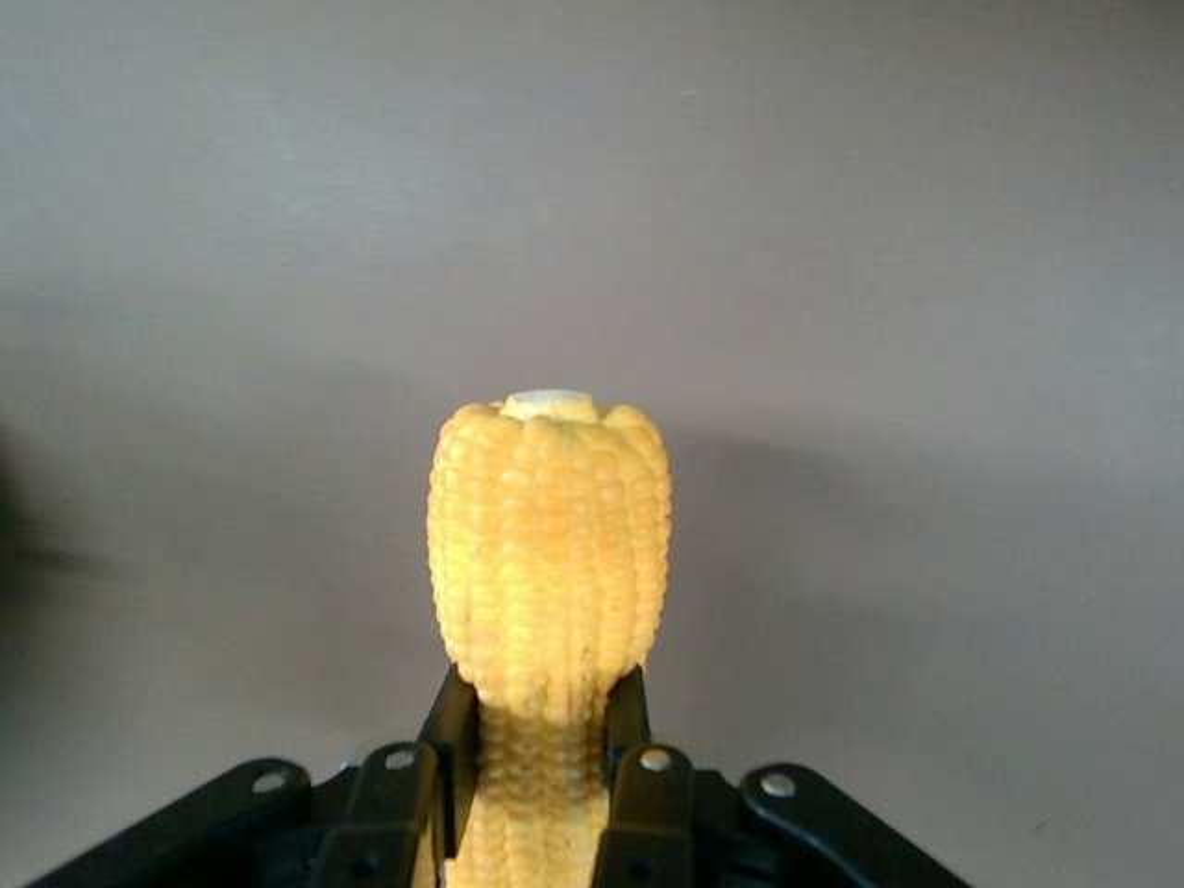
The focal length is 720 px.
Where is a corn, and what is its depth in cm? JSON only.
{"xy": [548, 500], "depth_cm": 13.7}
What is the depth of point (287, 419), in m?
0.295
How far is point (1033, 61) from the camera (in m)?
0.261
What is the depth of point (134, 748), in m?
0.327
